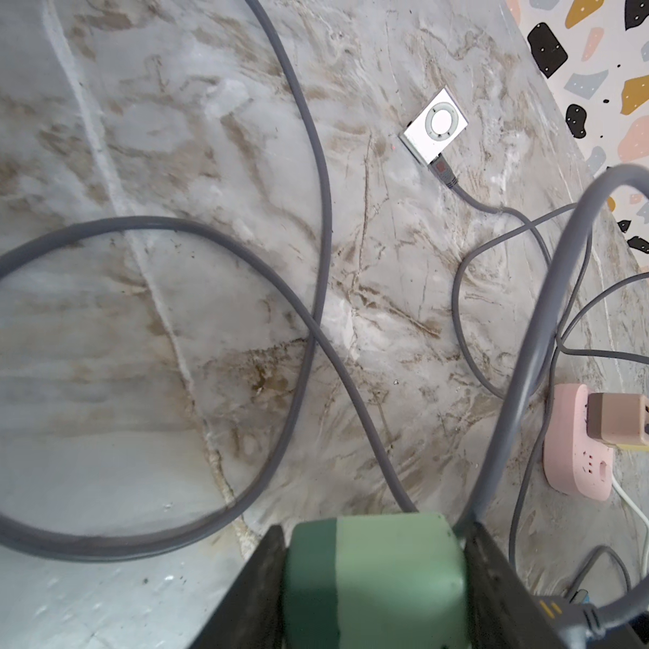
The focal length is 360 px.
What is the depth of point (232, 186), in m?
0.18
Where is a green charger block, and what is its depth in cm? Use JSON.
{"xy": [376, 582], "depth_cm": 7.1}
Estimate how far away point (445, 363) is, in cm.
26.8
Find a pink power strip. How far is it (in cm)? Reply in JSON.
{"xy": [578, 458], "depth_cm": 32.7}
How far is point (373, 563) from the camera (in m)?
0.07
